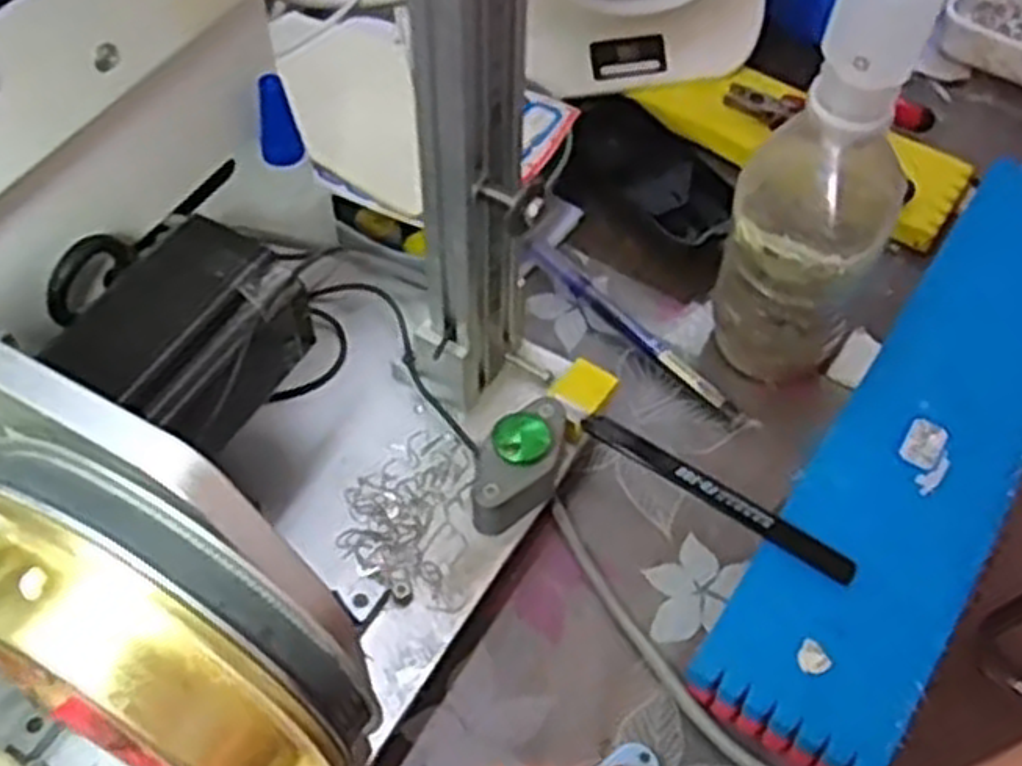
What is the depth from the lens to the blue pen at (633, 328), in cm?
51.7
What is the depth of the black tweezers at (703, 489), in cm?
44.6
